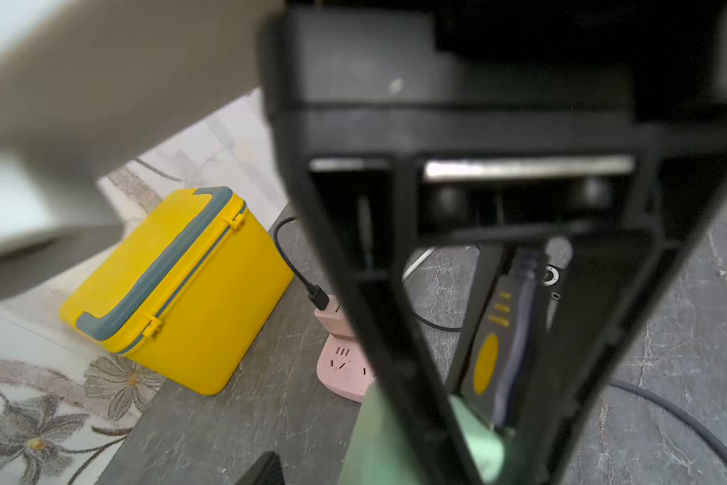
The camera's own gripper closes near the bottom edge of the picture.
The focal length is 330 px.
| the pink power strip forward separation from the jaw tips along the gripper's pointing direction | 20.3 cm. |
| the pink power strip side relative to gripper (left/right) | Left. |
